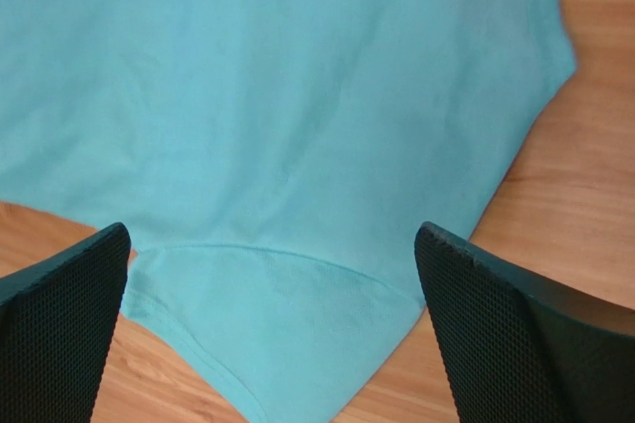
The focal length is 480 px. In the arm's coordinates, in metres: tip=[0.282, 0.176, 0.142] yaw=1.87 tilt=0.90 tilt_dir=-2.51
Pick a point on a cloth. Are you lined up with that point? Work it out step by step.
Cloth: pixel (255, 80)
Spot straight below the gripper: (364, 193)
Offset right in the picture ≈ -0.063 m
Offset up in the picture ≈ 0.066 m
Picture right, in the arm's axes = (cos(yaw), sin(yaw)) = (cos(1.87), sin(1.87)) = (-0.295, 0.956)
Picture up, in the arm's axes = (-sin(yaw), cos(yaw)) = (-0.956, -0.295)
Move = offset right × picture right + offset up × picture up = -0.063 × (-0.295, 0.956) + 0.066 × (-0.956, -0.295) = (-0.045, -0.080) m
Goal = tip + move = (0.282, 0.176) + (-0.045, -0.080) = (0.237, 0.096) m
Distance to move = √((-0.045)² + (-0.080)²) = 0.092 m
Lined up (within 0.02 m)? 0.092 ≥ 0.02, so no
